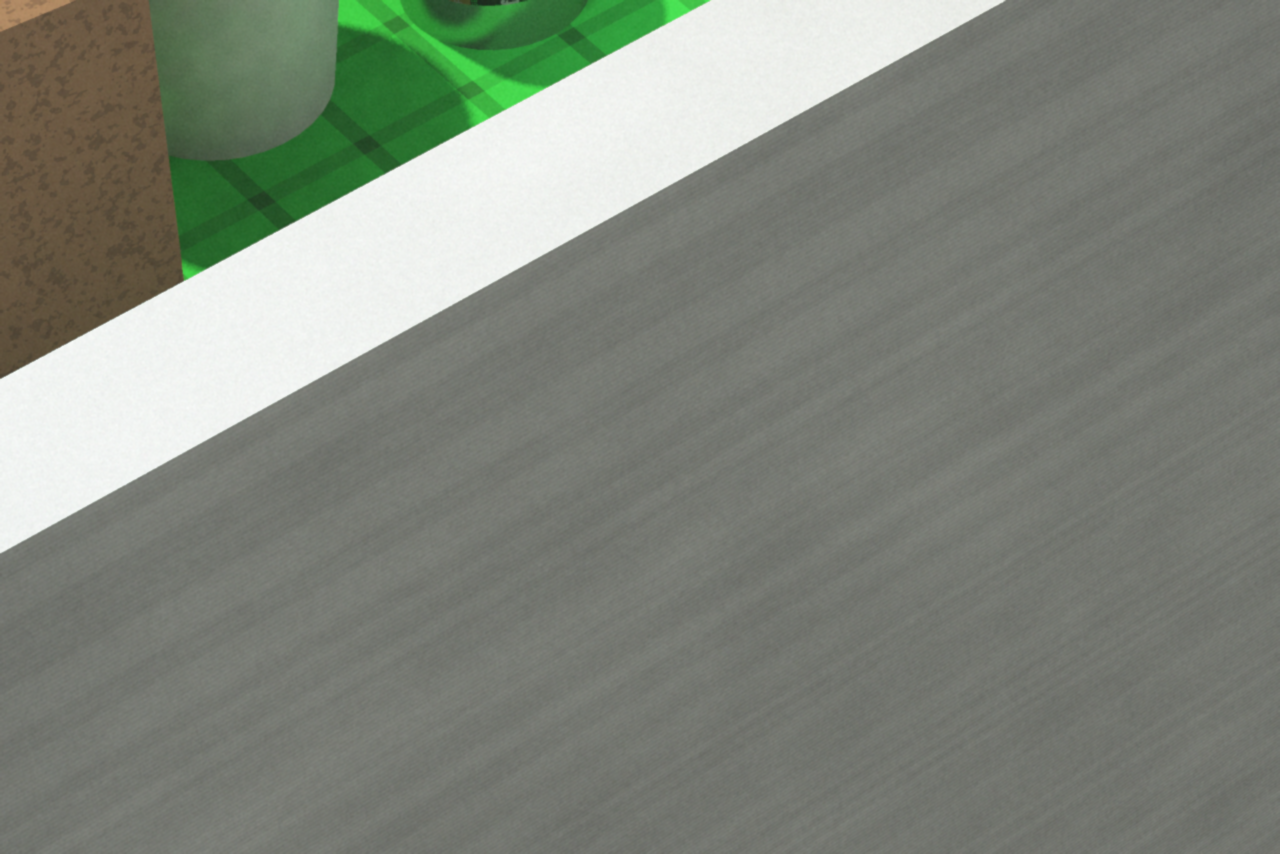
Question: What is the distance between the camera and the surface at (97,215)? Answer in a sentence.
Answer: The camera is 1.077 m from the surface at (97,215).

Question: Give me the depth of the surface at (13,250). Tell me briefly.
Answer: About 1.069 m from the camera.

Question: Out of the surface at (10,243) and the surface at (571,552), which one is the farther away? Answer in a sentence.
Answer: The more distant is the surface at (10,243).

